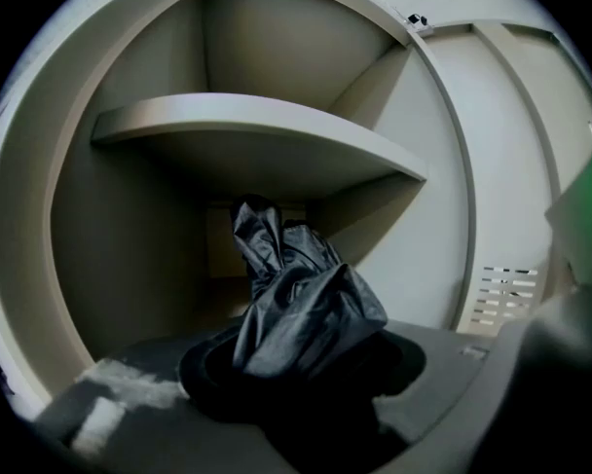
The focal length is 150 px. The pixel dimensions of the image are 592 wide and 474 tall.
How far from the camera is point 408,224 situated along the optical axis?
15.7 cm

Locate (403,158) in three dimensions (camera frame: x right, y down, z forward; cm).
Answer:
(10.7, -7.9, 11.7)

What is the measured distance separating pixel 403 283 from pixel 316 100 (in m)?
0.416

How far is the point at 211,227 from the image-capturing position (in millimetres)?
343

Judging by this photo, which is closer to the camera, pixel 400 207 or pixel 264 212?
pixel 264 212

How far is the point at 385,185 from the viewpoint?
0.185 meters

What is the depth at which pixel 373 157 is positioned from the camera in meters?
0.115

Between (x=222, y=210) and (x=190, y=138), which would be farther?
(x=222, y=210)

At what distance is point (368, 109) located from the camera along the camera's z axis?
19.3 cm

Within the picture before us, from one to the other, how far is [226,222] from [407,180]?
38.1 cm

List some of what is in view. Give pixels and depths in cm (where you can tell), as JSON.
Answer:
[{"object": "locker", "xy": [111, 248]}, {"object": "shelf", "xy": [266, 123], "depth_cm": 8.0}, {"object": "umbrella", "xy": [298, 303]}]

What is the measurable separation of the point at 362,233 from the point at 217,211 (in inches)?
13.15

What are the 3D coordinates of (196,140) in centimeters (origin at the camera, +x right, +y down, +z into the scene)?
(-8.2, -7.9, 9.4)

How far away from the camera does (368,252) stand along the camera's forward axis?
0.732 feet

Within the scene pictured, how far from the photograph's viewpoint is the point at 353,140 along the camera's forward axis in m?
0.100

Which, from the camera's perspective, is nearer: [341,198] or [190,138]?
[190,138]

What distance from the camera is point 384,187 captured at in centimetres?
18.8

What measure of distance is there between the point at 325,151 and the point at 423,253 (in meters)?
0.156
